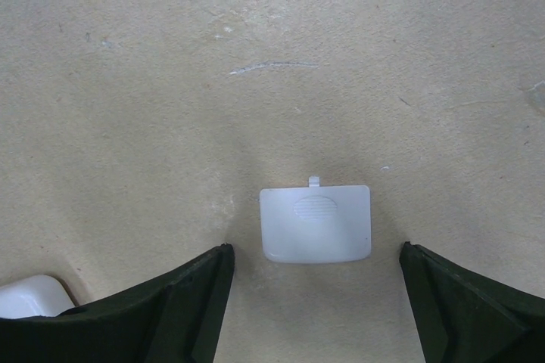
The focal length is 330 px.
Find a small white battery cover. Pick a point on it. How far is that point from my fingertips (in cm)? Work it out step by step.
Where the fingertips would meet: pixel (318, 244), depth ~ 14.8 cm
Small white battery cover: pixel (315, 217), depth ~ 15.0 cm
Forward = object depth - fingertip depth = 15.0 - 14.8 = 0.2 cm
Right of the fingertips ~ -0.1 cm
Down from the fingertips ~ -1.2 cm
Distance = sqrt(forward**2 + right**2 + down**2) = sqrt(0.2**2 + (-0.1)**2 + (-1.2)**2) = 1.2 cm
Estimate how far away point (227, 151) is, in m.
0.14
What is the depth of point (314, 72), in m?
0.14
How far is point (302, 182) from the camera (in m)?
0.15
